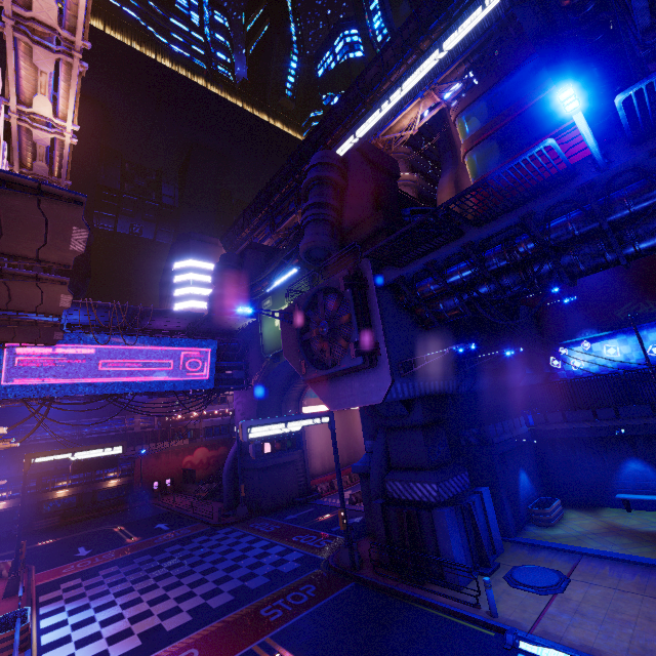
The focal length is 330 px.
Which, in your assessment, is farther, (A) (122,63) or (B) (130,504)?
(A) (122,63)

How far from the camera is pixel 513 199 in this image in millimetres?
10352

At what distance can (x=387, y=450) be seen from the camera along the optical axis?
1789cm

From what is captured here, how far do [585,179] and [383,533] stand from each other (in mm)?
15517

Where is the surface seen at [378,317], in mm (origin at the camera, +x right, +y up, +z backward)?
(2100, 446, -13578)

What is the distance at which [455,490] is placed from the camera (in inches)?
579

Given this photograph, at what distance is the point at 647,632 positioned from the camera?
9094 mm

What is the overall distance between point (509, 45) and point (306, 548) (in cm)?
4677

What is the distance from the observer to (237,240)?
6700 cm

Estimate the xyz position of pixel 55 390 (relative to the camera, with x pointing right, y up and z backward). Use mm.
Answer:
(-18344, -4180, -22109)

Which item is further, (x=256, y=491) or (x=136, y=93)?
(x=136, y=93)

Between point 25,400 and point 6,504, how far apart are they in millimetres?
23501

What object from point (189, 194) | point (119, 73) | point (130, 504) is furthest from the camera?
point (189, 194)

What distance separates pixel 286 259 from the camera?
29.7 metres

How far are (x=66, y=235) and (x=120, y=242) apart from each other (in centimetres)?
8395

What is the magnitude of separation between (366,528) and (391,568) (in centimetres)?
653

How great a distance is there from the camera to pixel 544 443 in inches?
804

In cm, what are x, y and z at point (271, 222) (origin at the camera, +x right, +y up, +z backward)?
(-1031, 1905, -5947)

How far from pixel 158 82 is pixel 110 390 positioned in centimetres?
7196

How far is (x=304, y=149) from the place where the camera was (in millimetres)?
49938

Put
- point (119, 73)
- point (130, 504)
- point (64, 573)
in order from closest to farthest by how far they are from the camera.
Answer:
point (64, 573)
point (130, 504)
point (119, 73)

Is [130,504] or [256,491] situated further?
[130,504]

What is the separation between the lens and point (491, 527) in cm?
1478
